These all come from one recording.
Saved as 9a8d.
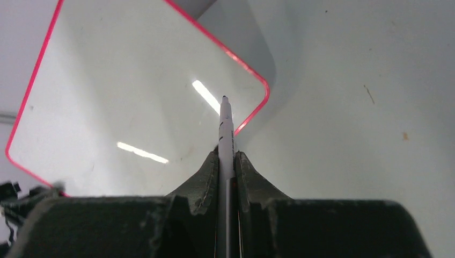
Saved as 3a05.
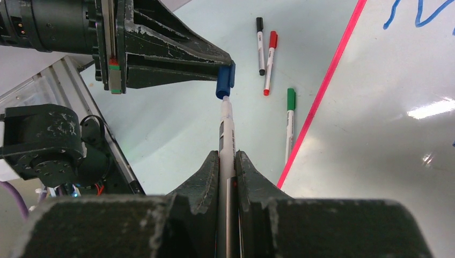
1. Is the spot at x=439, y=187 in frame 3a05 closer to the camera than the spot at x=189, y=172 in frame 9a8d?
Yes
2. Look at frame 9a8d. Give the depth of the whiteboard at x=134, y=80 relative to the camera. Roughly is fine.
Approximately 32 centimeters
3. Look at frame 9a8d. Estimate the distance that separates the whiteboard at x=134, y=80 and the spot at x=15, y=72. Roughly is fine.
Approximately 43 centimeters
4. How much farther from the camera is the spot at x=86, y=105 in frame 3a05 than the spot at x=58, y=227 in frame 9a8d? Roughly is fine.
42 centimeters
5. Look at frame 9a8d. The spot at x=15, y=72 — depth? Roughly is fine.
Approximately 54 centimeters
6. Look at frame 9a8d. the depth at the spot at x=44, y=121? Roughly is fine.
Approximately 40 centimeters
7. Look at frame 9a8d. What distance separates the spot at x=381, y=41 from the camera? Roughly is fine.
Approximately 26 centimeters
